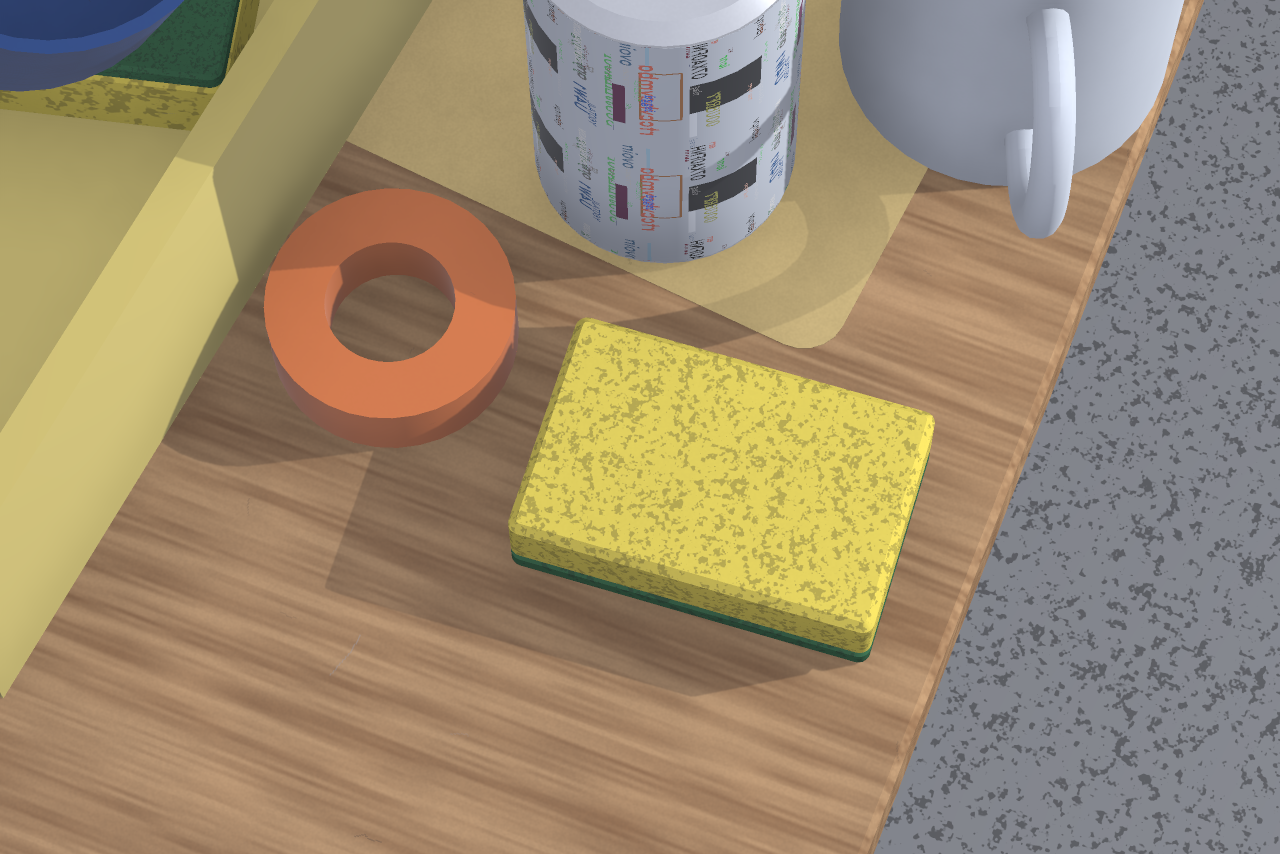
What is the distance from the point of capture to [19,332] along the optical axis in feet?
3.054

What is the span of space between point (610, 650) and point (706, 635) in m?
0.023

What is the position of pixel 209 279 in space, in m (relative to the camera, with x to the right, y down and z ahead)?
(-0.103, -0.035, 0.901)

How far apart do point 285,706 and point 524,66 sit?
18.0 cm

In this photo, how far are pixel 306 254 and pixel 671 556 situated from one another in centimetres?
12.1

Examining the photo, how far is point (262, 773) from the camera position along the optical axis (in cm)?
89.0

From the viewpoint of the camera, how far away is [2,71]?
2.840ft

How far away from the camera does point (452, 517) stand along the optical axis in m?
0.915

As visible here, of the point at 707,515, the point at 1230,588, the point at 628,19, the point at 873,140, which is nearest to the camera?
the point at 628,19

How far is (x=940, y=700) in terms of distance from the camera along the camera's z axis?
1.759 m

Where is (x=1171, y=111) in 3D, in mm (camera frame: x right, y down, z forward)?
(265, -157, 1875)

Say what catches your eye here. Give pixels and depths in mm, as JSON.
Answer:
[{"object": "mug", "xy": [988, 79], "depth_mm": 897}]

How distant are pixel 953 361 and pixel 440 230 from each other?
0.131 metres

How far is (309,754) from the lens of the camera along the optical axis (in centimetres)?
89.2

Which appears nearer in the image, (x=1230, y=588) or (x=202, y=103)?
(x=202, y=103)

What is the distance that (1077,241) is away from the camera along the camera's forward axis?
942 mm

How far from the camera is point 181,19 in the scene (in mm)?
927

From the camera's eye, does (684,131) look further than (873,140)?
No
